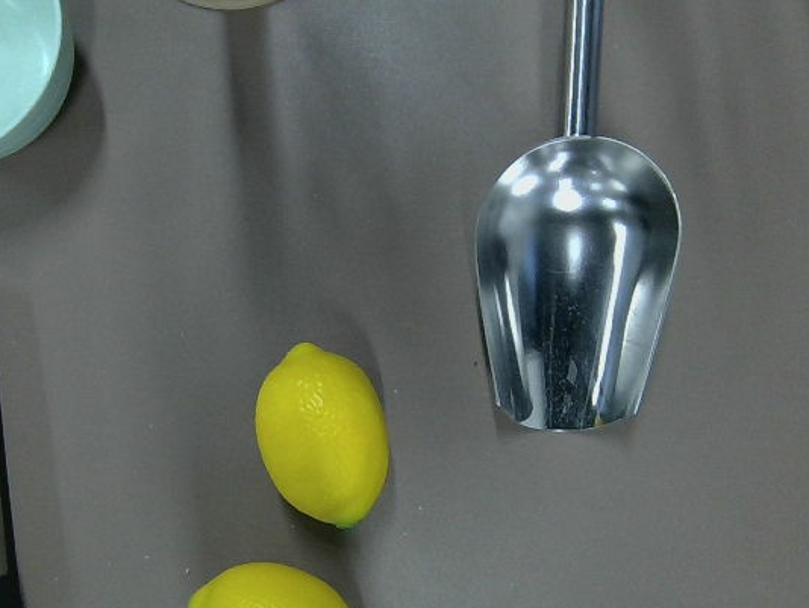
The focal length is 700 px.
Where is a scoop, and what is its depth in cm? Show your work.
Location: (577, 226)
Edge pixels: (485, 202), (676, 202)
Apparent span = 676 - 485 = 191 px
True span ≈ 8.9 cm
Distance from the camera = focal length * true span / apparent span = 700 * 8.9 / 191 = 32.6 cm
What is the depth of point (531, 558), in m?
0.370
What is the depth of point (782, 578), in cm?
35.4
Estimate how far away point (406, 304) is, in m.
0.387
